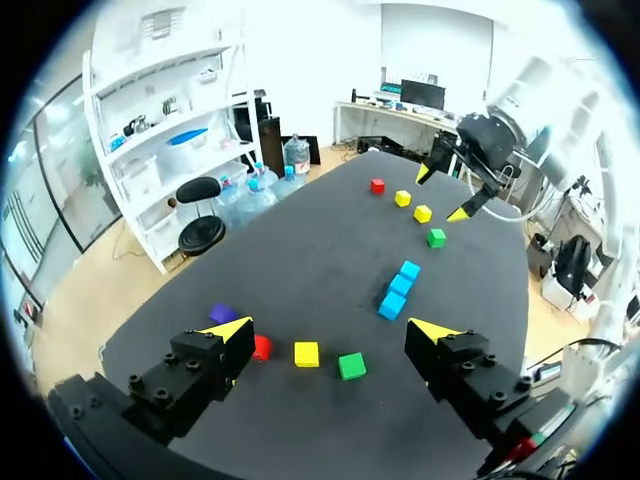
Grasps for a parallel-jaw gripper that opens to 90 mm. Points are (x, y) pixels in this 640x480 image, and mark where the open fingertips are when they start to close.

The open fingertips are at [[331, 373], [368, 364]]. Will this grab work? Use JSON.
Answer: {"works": true}

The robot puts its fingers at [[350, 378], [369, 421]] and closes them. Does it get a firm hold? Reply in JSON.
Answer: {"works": false, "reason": "finger_hits_object"}

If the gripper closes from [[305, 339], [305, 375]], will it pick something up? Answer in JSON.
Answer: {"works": true}

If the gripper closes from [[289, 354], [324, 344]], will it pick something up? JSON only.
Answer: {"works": true}

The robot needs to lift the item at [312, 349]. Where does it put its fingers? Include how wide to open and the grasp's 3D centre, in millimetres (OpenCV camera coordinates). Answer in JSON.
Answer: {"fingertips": [[290, 356], [325, 356]], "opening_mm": 51, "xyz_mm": [-31, 160, 267]}

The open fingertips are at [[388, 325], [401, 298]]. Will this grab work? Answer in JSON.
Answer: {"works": false, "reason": "blocked"}

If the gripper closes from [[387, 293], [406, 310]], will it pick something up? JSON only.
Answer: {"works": false, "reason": "blocked"}

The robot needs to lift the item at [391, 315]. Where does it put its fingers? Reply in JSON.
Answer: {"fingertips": [[377, 301], [403, 317]]}

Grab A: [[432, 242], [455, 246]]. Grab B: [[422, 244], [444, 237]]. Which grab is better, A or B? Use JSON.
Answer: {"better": "B", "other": "finger_hits_object"}

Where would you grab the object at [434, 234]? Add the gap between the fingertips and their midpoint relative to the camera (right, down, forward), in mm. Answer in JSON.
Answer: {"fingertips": [[423, 243], [448, 248]], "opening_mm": 63, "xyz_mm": [236, 3, 424]}

